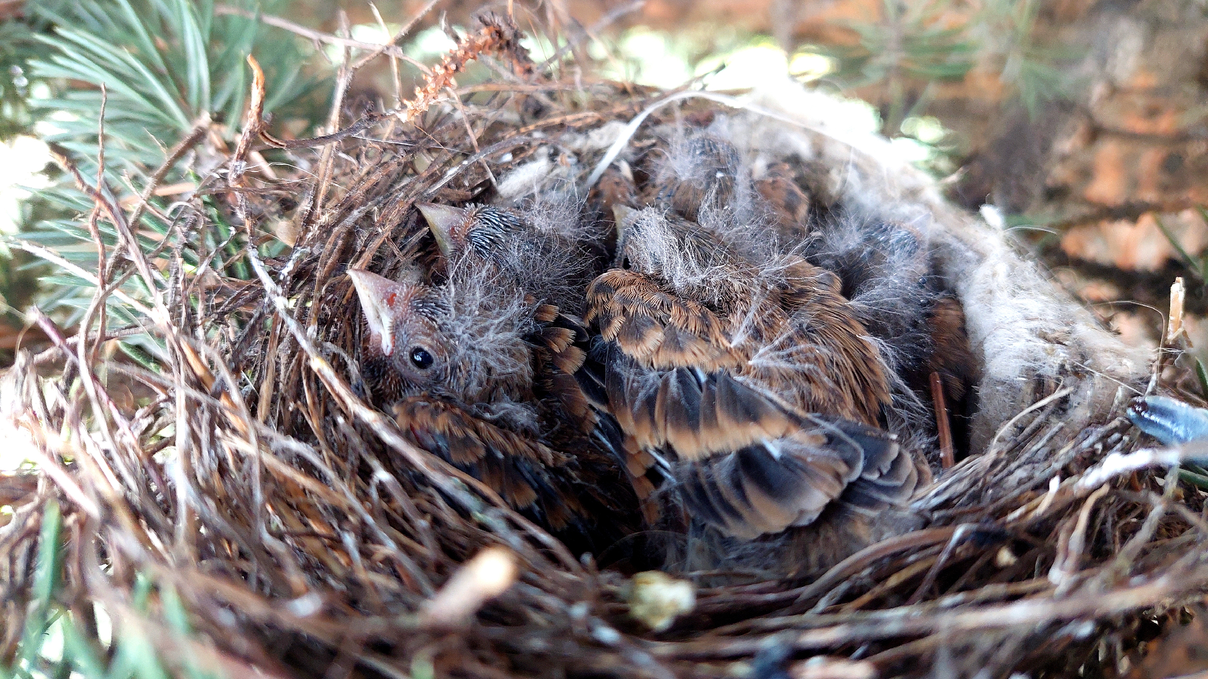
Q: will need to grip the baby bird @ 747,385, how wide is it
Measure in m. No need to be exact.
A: Around 0.03 m.
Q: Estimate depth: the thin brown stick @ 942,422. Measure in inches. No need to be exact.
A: Around 5 in.
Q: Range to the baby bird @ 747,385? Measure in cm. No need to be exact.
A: Around 11 cm.
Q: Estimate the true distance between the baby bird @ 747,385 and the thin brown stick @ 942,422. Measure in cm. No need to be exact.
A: Around 3 cm.
